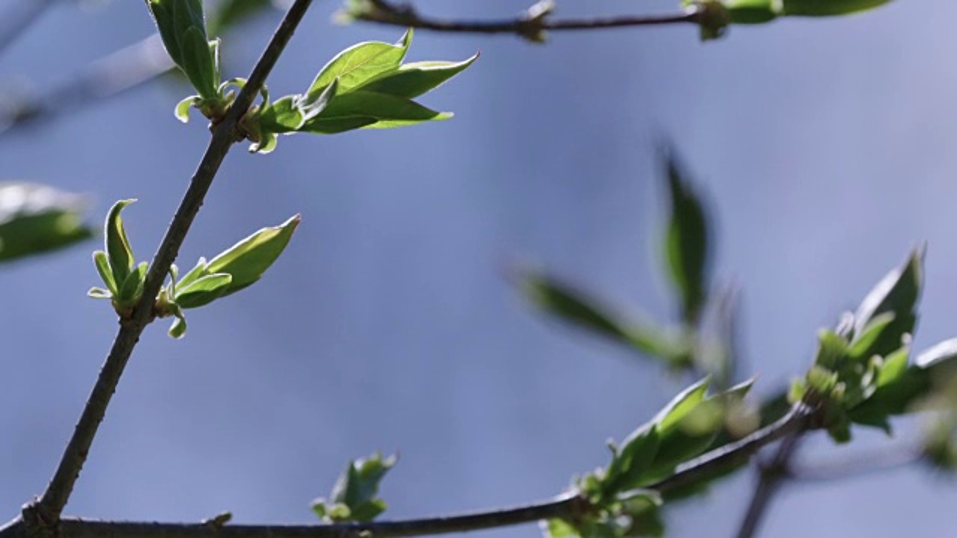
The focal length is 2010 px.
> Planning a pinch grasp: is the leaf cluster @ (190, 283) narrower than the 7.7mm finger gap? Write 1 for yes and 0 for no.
0
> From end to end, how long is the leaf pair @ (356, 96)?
32mm
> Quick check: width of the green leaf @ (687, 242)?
8mm
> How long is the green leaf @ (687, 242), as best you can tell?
33mm
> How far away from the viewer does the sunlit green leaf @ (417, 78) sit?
270mm
